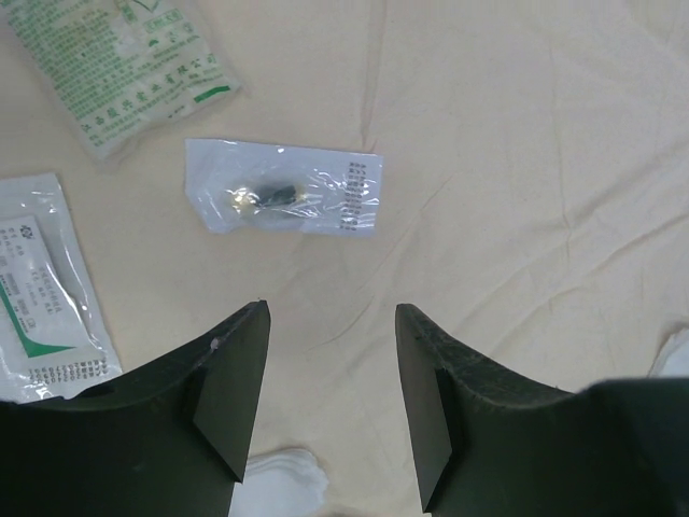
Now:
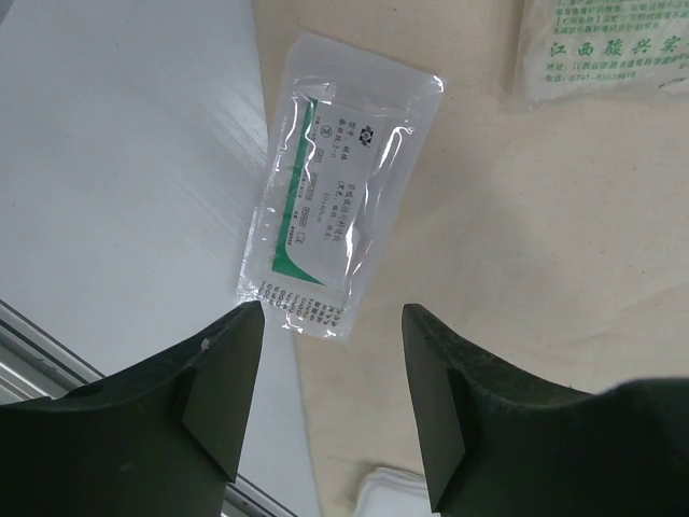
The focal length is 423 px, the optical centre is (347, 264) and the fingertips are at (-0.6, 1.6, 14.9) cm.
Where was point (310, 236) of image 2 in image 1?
[38, 318]
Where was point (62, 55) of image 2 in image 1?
out of view
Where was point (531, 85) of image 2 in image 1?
[92, 152]
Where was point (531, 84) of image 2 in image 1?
[92, 152]
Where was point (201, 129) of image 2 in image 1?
out of view
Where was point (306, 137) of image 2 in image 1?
out of view
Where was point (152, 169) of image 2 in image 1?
out of view
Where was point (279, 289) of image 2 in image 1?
[46, 368]
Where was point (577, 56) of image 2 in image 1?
[98, 126]
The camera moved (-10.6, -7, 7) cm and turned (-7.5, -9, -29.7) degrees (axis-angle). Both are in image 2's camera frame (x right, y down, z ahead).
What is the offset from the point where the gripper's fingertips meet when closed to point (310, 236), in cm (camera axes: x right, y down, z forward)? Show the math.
Same point in image 1: (38, 318)
Lens distortion: small
Without the rotation = (38, 318) rotated by (7.5, 9, 29.7) degrees = (150, 131)
Parallax in x = 150 - 310 = -160 px
Pixels from centre = 150 - 347 = -197 px
Depth = (focal length × move right - pixels from centre × move ahead) / parallax = (423 × (-10.6) - (-197) × 7) / (-160) = (-4483.8 - (-1379)) / (-160) = -3104.8 / (-160) = 19.4 cm
Right of the camera = (x - centre x) × depth / focal length = (310 - 347) × 19.4 / 423 = -1.7 cm
Down from the camera = (y - centre y) × depth / focal length = (236 - 264) × 19.4 / 423 = -1.3 cm
From the fingertips = (right, down, depth) - fingertips = (-1.7, -1.3, 19.4) - (-0.6, 1.6, 14.9) = (-1.1, -2.9, 4.5) cm
Between the fingers? no
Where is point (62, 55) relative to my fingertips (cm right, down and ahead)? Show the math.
Same point in image 1: out of view, so can't triangulate
Depth ≈ 16.7 cm
Right of the camera ≈ -11.4 cm
Down from the camera ≈ -8.4 cm
From the fingertips = (right, down, depth) - fingertips = (-11.4, -8.4, 16.7) - (-0.6, 1.6, 14.9) = (-10.8, -10.0, 1.8) cm
Between the fingers? no
